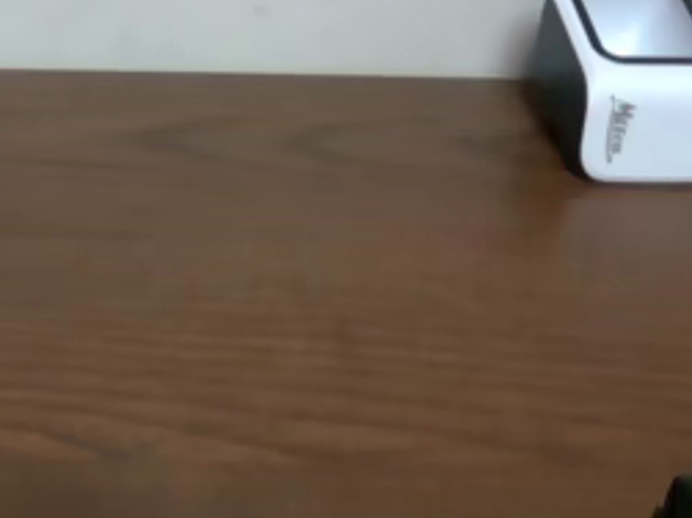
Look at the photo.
What's the distance from my viewpoint to the spot at x=387, y=166 in cm? A rough figure will do. Digits only. 52
Which is the more faraway one, the spot at x=522, y=12 or the spot at x=489, y=376? spot at x=522, y=12
What's the camera depth reading for the spot at x=133, y=254 in cm? A rough figure will do. Digits only. 43
Do you think the spot at x=70, y=425 or the spot at x=359, y=332 is closer to the camera? spot at x=70, y=425
Estimate depth: the spot at x=224, y=103. I need it in cm. A rough figure will do. Digits only. 57
I'd like to know the distance between the spot at x=224, y=103 and the spot at x=489, y=376. I need it in cm. A rough figure will do. Digits only. 28
